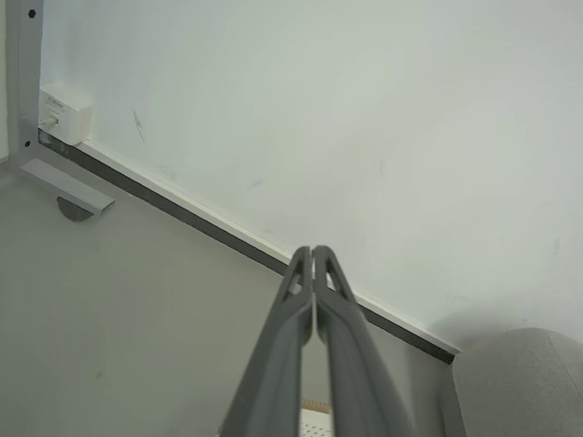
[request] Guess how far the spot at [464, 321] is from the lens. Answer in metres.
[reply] The depth is 0.740 m.
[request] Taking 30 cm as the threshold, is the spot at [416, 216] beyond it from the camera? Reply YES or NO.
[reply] YES
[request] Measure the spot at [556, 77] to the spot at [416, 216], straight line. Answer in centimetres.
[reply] Roughly 32.1 cm.
